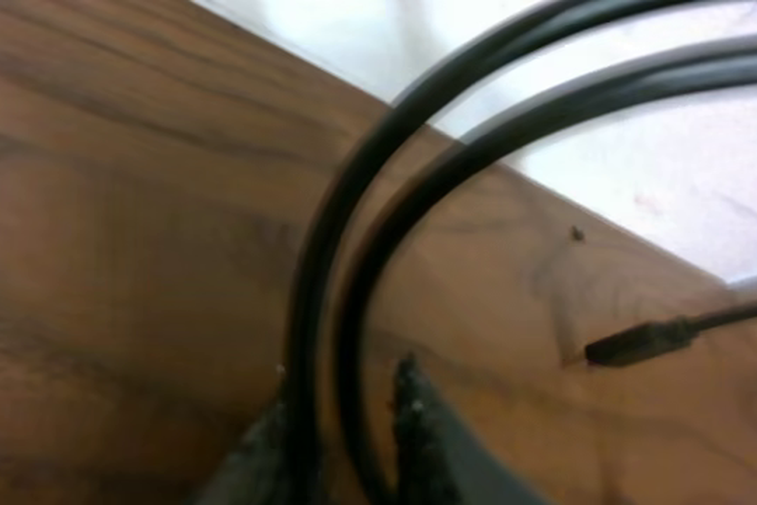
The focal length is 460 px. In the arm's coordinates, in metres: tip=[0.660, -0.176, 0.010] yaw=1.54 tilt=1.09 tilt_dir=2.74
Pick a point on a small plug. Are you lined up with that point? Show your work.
Small plug: pixel (651, 338)
Spot straight below the gripper: (302, 426)
Offset right in the image ≈ 0.196 m
Offset up in the image ≈ 0.061 m
Image right, in the arm's axes = (cos(yaw), sin(yaw)) = (cos(1.54), sin(1.54)) = (0.031, 1.000)
Image up, in the arm's axes = (-sin(yaw), cos(yaw)) = (-1.000, 0.031)
Move = offset right × image right + offset up × image up = 0.196 × (0.031, 1.000) + 0.061 × (-1.000, 0.031) = (-0.055, 0.198) m
New position = tip + move = (0.660, -0.176) + (-0.055, 0.198) = (0.605, 0.022) m
Length of the move = √((-0.055)² + 0.198²) = 0.205 m
Lined up (within 0.02 m)? 0.205 ≥ 0.02, so no
